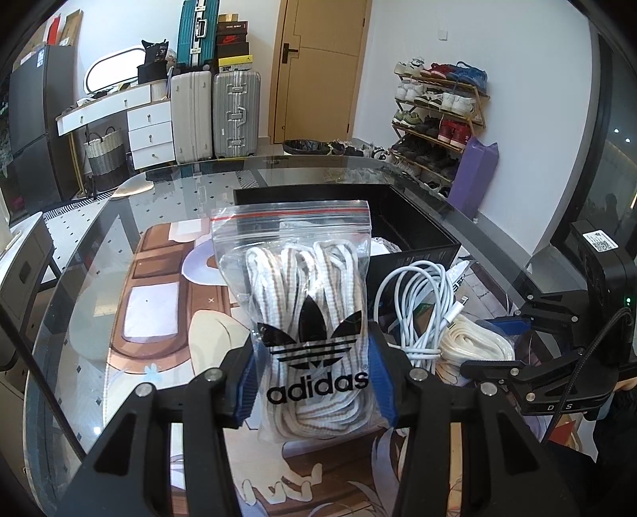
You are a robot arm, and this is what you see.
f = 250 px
What's the depth of the surface at (145, 314) in this frame in m? Reply in plain English. The camera sees the surface at (145, 314) at a depth of 0.175 m.
Which of the two, the surface at (198, 333) or the surface at (340, 135), is further from the camera? Reply in plain English. Seen from the camera, of the surface at (198, 333) and the surface at (340, 135) the further one is the surface at (340, 135).
How far is it from the surface at (440, 278) over to the surface at (255, 150) in m? Reply in plain English. A string stretched from the surface at (440, 278) to the surface at (255, 150) would measure 1.870 m.
The surface at (506, 244) is how far from the camera in m? Reply in plain English. From the look of it, the surface at (506, 244) is 1.152 m from the camera.
Tell me which of the surface at (411, 248) and the surface at (440, 278) is more distant from the lens. Reply in plain English. Depth comparison of the surface at (411, 248) and the surface at (440, 278): the farther is the surface at (411, 248).
How far from the camera would you say the surface at (255, 150) is in m? Reply in plain English. Looking through the camera, the surface at (255, 150) is about 1.702 m away.
What's the spatial distance between the surface at (506, 244) and the surface at (411, 248) in m? Reply in plain English. In the real scene, the surface at (506, 244) and the surface at (411, 248) are separated by 1.394 m, point to point.
